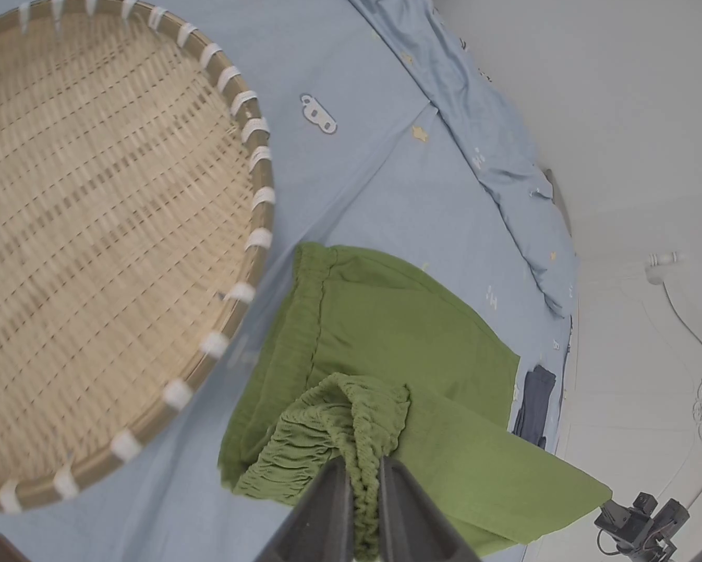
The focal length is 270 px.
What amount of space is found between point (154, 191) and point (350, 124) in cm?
23.2

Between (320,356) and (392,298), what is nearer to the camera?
(320,356)

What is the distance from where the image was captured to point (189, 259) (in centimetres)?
15.6

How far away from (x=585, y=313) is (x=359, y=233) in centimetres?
124.0

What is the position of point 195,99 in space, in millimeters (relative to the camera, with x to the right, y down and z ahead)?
(-106, -127, 156)

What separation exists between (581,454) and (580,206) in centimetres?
143.2

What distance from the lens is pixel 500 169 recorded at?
515mm

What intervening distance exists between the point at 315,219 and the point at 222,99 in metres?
0.125

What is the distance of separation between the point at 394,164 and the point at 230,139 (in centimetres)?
23.1

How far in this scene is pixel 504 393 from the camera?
433 millimetres

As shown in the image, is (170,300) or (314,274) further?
(314,274)

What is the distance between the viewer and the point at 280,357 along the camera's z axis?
186 millimetres

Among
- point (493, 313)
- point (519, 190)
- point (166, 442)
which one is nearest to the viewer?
point (166, 442)

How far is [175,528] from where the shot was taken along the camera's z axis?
121mm

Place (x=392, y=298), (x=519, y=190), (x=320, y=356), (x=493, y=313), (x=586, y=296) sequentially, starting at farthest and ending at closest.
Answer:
1. (x=586, y=296)
2. (x=519, y=190)
3. (x=493, y=313)
4. (x=392, y=298)
5. (x=320, y=356)

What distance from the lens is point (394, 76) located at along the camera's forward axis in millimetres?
392

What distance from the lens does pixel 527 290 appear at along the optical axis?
1.999ft

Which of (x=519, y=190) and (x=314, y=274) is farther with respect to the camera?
(x=519, y=190)

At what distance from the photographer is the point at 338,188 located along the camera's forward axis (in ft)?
0.891

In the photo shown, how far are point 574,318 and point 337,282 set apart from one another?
1.261m

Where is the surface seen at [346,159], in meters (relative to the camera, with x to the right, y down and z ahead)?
(-0.006, -0.133, 0.286)

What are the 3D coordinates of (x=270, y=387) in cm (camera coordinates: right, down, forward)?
(-5.7, 7.3, 17.5)

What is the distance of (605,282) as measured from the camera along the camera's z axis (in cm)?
95.2
